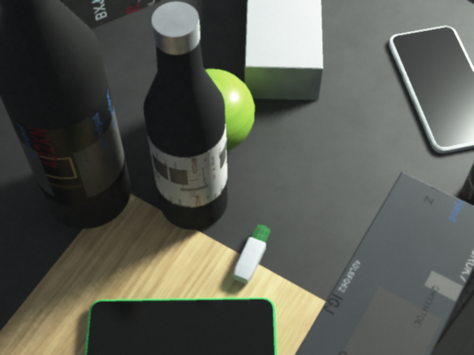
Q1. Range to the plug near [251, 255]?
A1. 66.2 centimetres.

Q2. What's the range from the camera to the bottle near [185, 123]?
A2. 56.2 centimetres.

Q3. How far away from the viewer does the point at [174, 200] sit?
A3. 64.9 centimetres.

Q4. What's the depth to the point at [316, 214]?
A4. 69.9 centimetres.

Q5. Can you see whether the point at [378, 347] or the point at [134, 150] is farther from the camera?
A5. The point at [134, 150].

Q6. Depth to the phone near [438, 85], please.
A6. 76.2 centimetres.

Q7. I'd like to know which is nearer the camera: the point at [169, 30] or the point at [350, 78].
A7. The point at [169, 30].

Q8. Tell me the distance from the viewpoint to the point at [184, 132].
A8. 56.6 centimetres.

